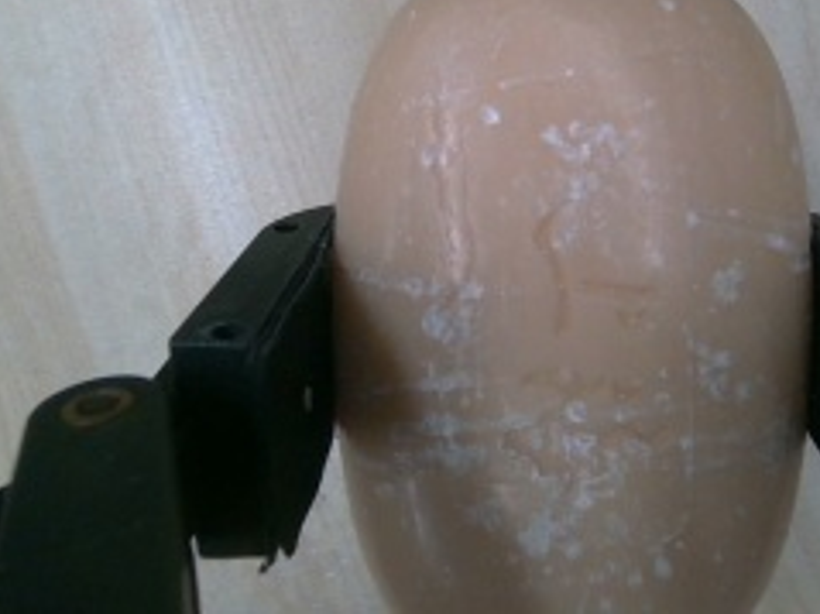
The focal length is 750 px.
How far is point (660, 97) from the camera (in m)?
0.07
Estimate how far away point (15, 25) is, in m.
0.15
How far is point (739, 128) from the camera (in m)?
0.07
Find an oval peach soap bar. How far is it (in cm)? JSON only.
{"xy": [574, 228], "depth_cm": 6.6}
